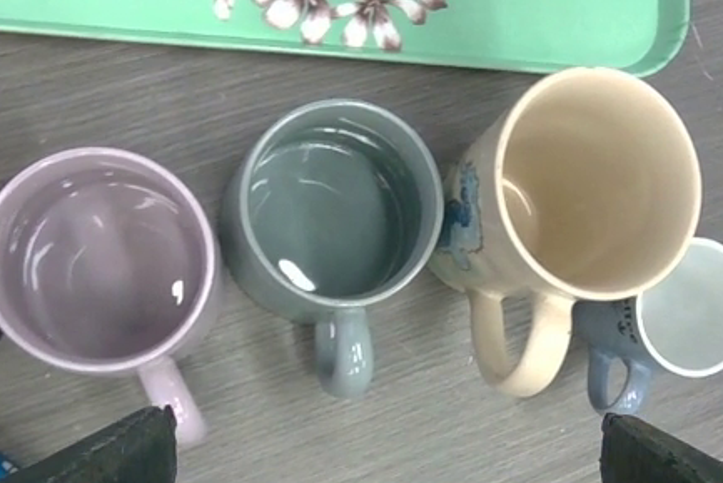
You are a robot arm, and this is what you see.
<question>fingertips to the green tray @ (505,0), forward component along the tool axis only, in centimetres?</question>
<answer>Around 34 centimetres forward.</answer>
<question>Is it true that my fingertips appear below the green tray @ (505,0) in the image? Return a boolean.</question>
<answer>True.</answer>
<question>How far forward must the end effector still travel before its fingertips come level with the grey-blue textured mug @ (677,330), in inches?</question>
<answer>Looks like 7 inches.</answer>
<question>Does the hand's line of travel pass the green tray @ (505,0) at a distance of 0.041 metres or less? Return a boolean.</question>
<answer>false</answer>
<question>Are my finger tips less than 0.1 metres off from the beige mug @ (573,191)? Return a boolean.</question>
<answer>false</answer>
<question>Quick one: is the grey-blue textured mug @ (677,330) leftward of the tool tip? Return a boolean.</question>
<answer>false</answer>
